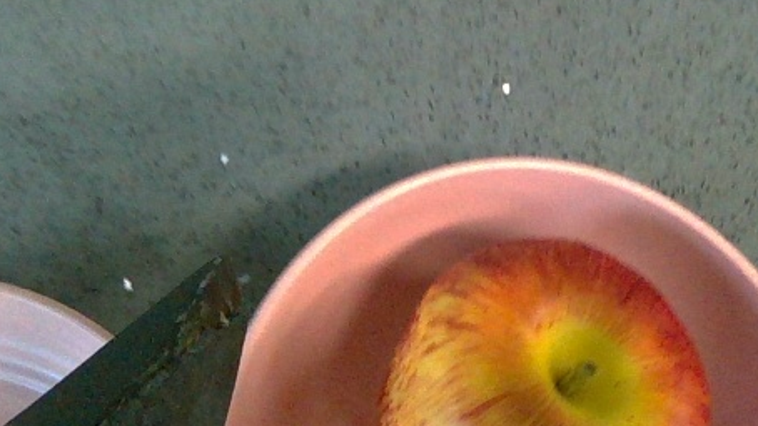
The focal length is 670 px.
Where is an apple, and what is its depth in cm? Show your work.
Location: (546, 390)
Endpoints: (388, 378), (705, 378)
Apparent span = 705 - 388 = 317 px
Physical span ~ 6.9 cm
Distance = focal length * physical span / apparent span = 670 * 6.9 / 317 = 14.6 cm
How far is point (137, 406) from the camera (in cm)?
7.2
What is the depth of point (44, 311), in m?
0.171
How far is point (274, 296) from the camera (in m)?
0.140
